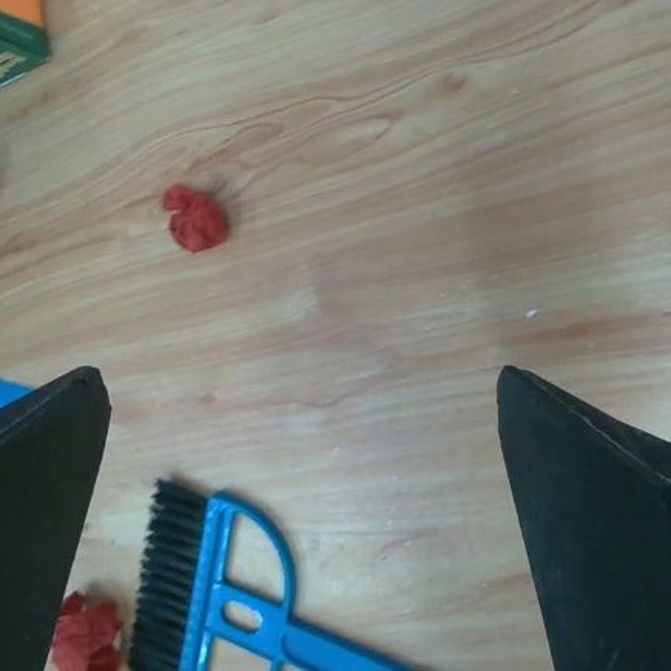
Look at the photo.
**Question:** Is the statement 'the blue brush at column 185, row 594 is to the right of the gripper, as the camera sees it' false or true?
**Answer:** False.

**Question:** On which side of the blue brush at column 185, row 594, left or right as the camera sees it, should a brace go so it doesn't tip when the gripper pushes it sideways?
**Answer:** Left.

